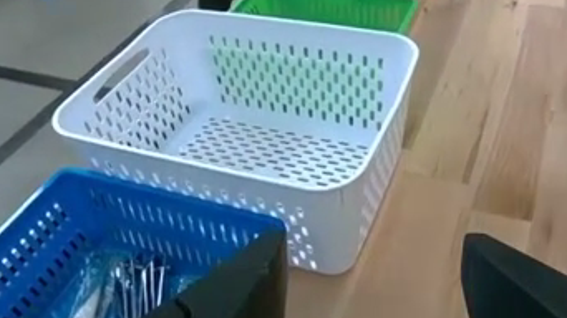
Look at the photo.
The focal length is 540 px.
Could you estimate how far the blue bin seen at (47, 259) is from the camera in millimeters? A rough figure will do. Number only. 326
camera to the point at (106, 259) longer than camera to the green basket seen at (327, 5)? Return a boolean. false
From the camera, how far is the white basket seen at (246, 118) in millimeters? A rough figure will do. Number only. 438
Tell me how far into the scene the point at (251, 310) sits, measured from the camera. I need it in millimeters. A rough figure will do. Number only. 75
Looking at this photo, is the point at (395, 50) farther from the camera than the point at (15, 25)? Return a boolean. false
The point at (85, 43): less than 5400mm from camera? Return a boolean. true
